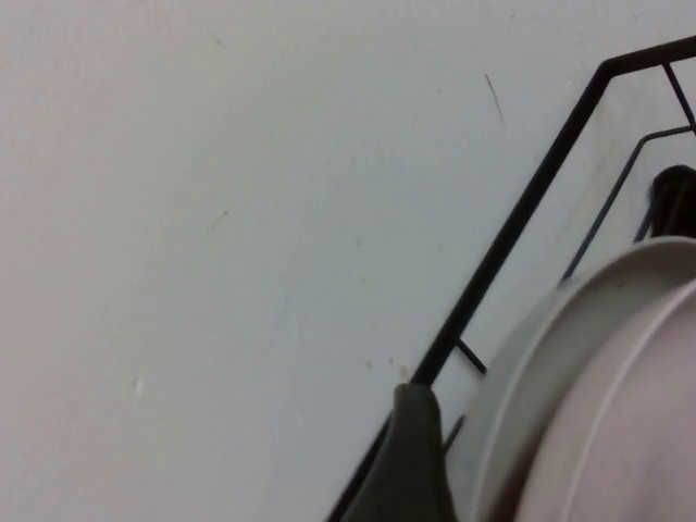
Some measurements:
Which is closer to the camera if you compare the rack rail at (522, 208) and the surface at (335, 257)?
The surface at (335, 257) is closer to the camera.
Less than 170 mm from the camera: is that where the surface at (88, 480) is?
no
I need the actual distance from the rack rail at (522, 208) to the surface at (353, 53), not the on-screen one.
I'd say 124 mm.
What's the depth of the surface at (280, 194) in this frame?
I'd say 269 mm.
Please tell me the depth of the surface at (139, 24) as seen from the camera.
It's 234 mm away.
